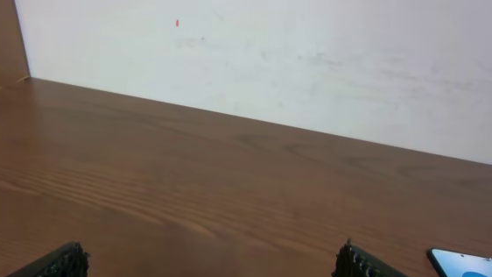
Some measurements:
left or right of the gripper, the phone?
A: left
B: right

B

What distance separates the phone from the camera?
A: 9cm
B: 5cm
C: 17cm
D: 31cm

D

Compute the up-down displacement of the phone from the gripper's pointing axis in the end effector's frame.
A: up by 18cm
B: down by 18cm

B

